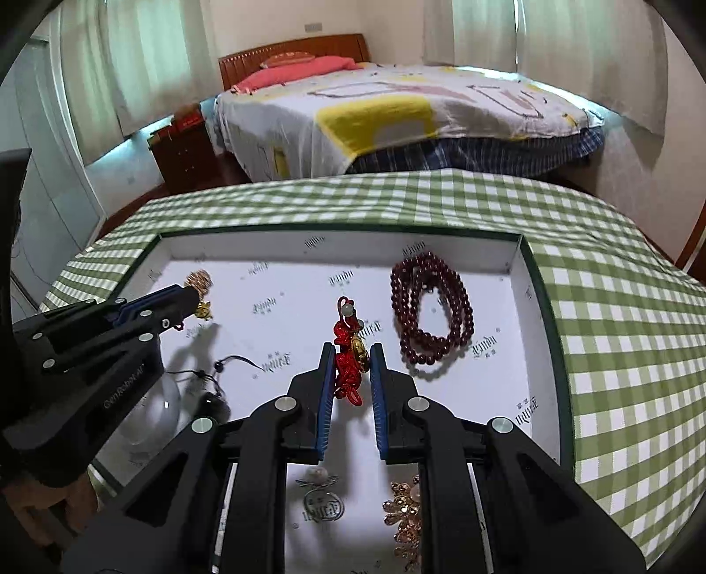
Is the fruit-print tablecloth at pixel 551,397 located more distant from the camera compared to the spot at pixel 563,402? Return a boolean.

Not in frame.

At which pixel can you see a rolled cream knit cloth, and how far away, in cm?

Not found.

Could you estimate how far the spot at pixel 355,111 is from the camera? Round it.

36 centimeters.

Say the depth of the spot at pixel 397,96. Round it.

40 centimeters.

